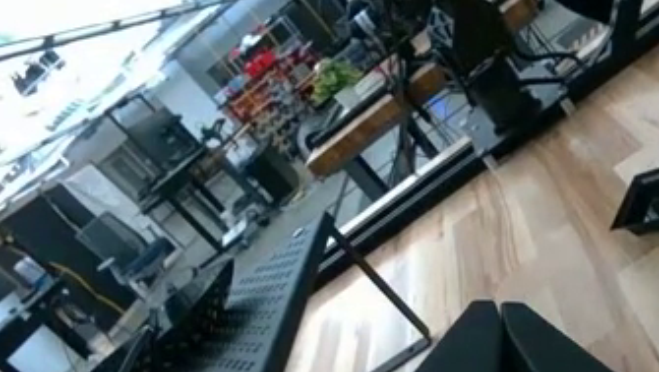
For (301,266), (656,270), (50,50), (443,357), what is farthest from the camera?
(50,50)

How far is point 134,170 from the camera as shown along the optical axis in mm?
5002

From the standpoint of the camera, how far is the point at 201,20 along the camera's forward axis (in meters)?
4.986

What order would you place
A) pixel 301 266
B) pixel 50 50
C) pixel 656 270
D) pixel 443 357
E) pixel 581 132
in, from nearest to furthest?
1. pixel 443 357
2. pixel 656 270
3. pixel 301 266
4. pixel 581 132
5. pixel 50 50

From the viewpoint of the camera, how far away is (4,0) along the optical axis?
15.290 feet

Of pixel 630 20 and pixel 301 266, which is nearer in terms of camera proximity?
pixel 301 266

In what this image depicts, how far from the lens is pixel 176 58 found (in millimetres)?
5047

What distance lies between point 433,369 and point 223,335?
1.217 ft

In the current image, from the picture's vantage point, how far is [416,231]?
844 mm

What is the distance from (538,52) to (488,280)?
0.367 m

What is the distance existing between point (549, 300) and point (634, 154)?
195 millimetres

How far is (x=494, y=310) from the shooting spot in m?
0.098

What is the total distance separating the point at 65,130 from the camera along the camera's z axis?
4944mm

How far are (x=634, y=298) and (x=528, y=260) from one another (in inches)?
6.31

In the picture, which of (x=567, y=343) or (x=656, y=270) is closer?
(x=567, y=343)

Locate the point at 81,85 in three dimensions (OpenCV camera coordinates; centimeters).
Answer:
(-170.6, -69.7, 493.6)

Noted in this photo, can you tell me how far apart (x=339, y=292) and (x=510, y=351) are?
0.788m

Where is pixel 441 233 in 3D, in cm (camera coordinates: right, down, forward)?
(13.6, 5.7, 75.8)

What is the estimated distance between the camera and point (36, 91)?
4868 mm

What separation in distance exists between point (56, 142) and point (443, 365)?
5220 mm

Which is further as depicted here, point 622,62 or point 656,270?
point 622,62

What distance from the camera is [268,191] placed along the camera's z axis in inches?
191.97

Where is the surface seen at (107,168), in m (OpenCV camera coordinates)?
(-1.553, -0.116, 4.946)
